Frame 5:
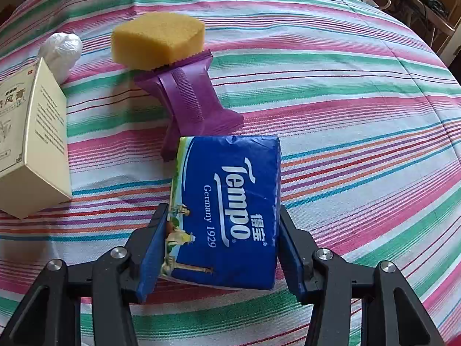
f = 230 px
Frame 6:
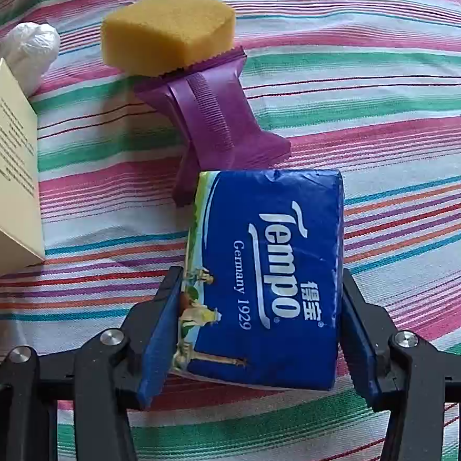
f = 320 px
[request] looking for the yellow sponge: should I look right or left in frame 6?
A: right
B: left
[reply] B: left
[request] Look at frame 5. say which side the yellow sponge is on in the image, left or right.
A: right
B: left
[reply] B: left
